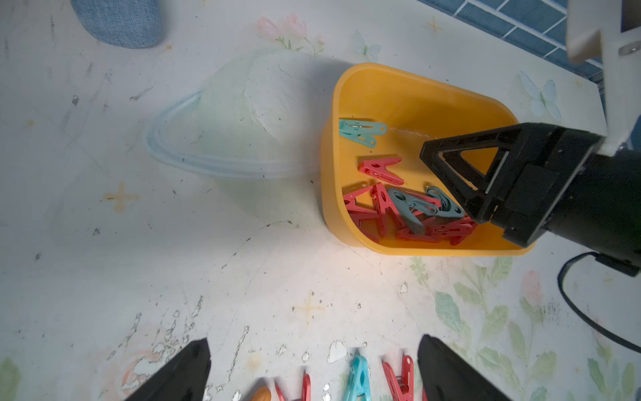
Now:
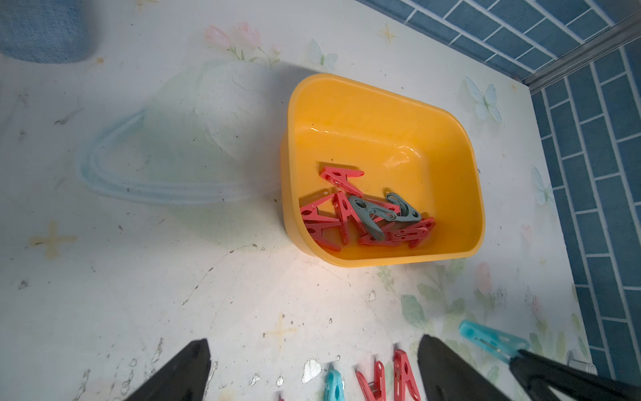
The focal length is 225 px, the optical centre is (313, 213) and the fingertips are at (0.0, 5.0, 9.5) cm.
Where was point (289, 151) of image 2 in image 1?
[333, 137]
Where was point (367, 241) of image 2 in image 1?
[405, 234]
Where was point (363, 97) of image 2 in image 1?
[407, 83]
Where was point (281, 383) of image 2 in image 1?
[307, 358]
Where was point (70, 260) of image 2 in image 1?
[133, 215]
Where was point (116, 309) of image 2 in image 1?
[165, 263]
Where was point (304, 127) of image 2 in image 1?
[346, 115]
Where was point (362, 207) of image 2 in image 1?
[401, 200]
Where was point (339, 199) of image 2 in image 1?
[377, 190]
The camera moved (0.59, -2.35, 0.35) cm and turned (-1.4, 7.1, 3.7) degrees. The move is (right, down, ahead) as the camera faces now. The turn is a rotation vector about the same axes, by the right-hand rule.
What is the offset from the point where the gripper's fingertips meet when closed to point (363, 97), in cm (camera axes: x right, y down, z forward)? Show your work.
In image 1: (407, 83)
Lens distortion: small
Without the rotation = (407, 83) rotated by (1.4, -7.1, -3.7) degrees = (368, 76)
Disparity in y = 76 - 97 = -21 px
Pixels from centre = 76 - 213 = -137 px
Depth = (focal length * move down - pixels from centre * move ahead) / disparity = (225 * (-2.35) - (-137) * 0.35) / (-21) = (-528.75 - (-47.95)) / (-21) = -480.8 / (-21) = 22.9 cm
Right of the camera ~ 5.1 cm
Down from the camera ~ -11.1 cm
Offset = (right, down, depth) - fingertips = (5.1, -11.1, 22.9) - (0.0, 5.0, 9.5) = (5.1, -16.1, 13.4) cm
If I closed now, would that point be between the fingertips? no
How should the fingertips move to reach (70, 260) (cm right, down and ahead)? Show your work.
In image 1: (133, 215)
Lens distortion: small, but non-square pixels can throw off triangulation
Estimated depth ~ 16.2 cm
Right of the camera ~ -17.6 cm
Down from the camera ~ 3.1 cm
Offset = (right, down, depth) - fingertips = (-17.6, 3.1, 16.2) - (0.0, 5.0, 9.5) = (-17.6, -1.9, 6.7) cm
If I closed now, would that point be between the fingertips? no
